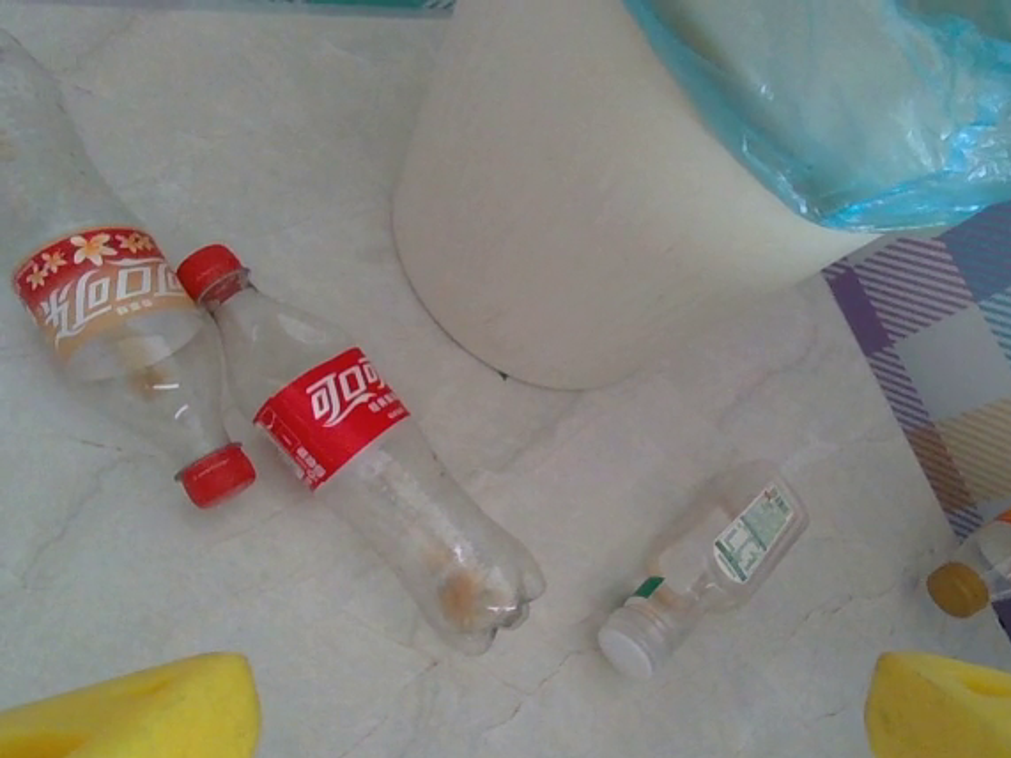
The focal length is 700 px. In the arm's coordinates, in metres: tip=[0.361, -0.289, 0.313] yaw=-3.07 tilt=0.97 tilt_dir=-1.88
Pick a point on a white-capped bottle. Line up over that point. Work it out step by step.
White-capped bottle: at (705, 565)
Spot straight below the gripper: (265, 724)
Offset right in the picture ≈ 0.226 m
Offset up in the picture ≈ 0.087 m
Picture right, in the arm's axes = (cos(yaw), sin(yaw)) = (cos(-3.07), sin(-3.07)) = (-0.997, -0.072)
Picture up, in the arm's axes = (-sin(yaw), cos(yaw)) = (0.072, -0.997)
Move = offset right · picture right + offset up · picture up = 0.226 · (-0.997, -0.072) + 0.087 · (0.072, -0.997) = (-0.219, -0.103) m
Goal = tip + move = (0.361, -0.289) + (-0.219, -0.103) = (0.142, -0.392) m
Distance to move = √((-0.219)² + (-0.103)²) = 0.242 m
Lined up already (within 0.02 m)? 0.242 ≥ 0.02, so no
